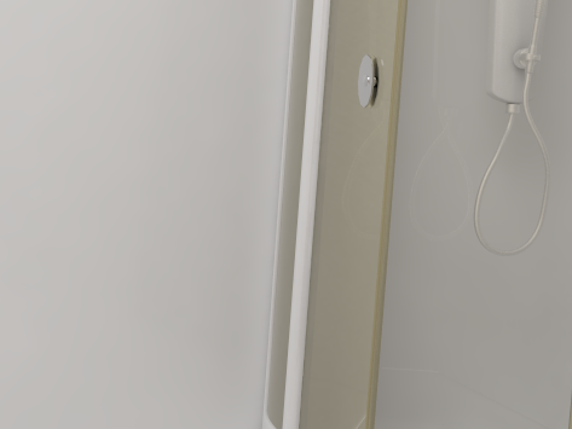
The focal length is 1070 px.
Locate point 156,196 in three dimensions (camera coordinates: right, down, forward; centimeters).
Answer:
(-33, -5, 267)

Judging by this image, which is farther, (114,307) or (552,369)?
(552,369)

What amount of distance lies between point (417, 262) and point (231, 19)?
0.80m

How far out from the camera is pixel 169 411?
2.72 meters

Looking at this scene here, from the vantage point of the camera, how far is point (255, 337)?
9.11 feet

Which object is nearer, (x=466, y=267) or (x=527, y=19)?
(x=527, y=19)

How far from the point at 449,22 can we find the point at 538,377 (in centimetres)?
99

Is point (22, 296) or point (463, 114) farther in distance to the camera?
point (463, 114)

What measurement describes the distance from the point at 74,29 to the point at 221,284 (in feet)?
2.43

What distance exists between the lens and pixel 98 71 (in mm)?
2614

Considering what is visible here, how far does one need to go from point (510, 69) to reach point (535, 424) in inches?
38.6

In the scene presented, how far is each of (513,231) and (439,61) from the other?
19.6 inches

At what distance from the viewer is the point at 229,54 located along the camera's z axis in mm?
2702

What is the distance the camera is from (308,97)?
7.87ft

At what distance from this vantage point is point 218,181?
2.72 metres

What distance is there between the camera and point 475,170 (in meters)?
2.89

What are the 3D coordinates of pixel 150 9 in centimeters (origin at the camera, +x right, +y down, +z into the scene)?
(-34, -51, 264)

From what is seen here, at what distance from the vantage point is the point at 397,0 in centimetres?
220

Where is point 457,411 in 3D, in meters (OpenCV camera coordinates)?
(0.45, 0.53, 2.92)

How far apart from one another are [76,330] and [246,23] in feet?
2.89

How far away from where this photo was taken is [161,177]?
8.78 feet
